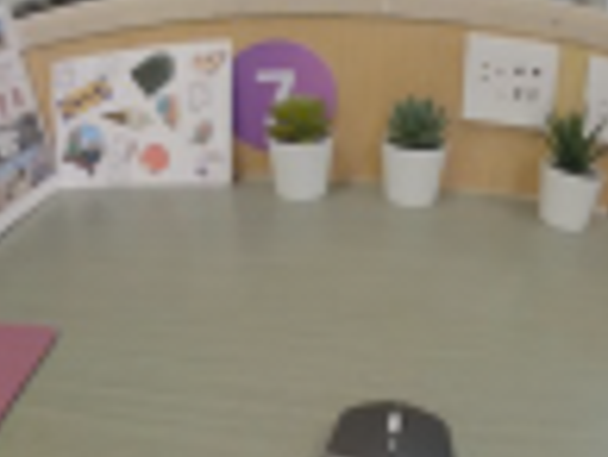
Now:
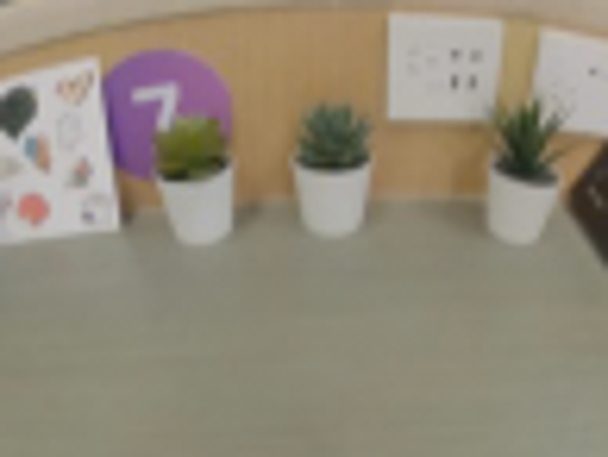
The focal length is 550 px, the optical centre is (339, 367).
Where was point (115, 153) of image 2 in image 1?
[235, 121]
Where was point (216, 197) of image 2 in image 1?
[315, 161]
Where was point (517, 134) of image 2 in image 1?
[566, 134]
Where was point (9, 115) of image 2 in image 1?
[148, 76]
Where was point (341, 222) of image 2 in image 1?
[418, 196]
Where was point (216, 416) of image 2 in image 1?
[295, 301]
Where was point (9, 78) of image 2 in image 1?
[153, 45]
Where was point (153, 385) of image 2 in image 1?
[245, 279]
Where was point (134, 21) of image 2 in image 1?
[265, 15]
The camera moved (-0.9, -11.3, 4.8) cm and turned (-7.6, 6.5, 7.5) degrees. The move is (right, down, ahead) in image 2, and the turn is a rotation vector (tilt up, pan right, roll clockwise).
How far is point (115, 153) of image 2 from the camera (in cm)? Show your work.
Match in image 1: (235, 121)
Lens distortion: too large to triangulate
Depth ≈ 40.7 cm
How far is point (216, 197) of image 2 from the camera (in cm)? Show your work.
Match in image 1: (315, 161)
Lens distortion: too large to triangulate
Depth ≈ 38.9 cm
